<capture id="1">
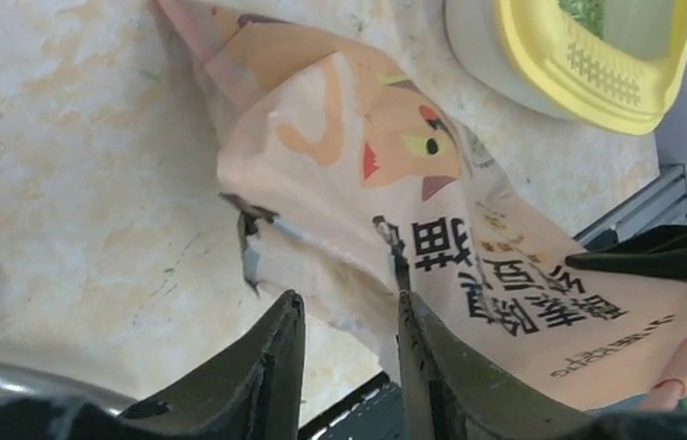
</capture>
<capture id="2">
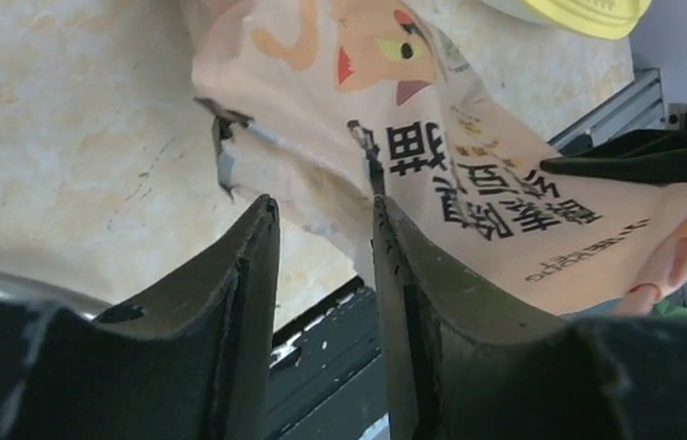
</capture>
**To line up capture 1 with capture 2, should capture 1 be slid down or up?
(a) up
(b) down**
a

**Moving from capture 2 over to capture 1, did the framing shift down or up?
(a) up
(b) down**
a

